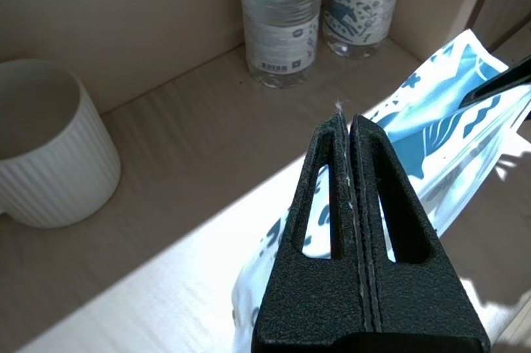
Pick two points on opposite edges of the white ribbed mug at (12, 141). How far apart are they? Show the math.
True span ≈ 11.4 cm
Endpoints: (10, 61), (15, 220)
Span in pixels = √((15 - 10)² + (220 - 61)²) = 159 px
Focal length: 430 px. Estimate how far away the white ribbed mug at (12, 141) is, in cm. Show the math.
Depth = focal length · true span / span in pixels = 430 · 11.4 / 159 = 30.8 cm
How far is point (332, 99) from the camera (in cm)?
42.5
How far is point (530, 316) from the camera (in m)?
0.937
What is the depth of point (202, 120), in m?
0.400
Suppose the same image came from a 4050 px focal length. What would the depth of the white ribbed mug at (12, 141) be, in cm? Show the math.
Depth = focal length · true span / span in pixels = 4050 · 11.4 / 159 = 290.4 cm
